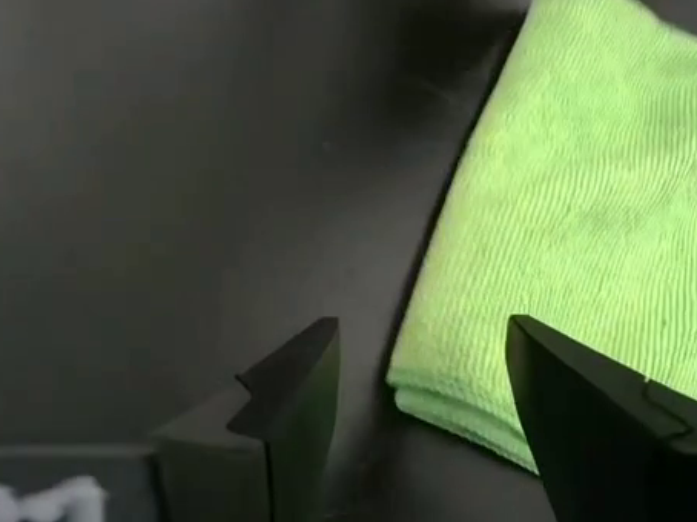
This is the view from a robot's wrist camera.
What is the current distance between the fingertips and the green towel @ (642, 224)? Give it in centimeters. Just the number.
10.9

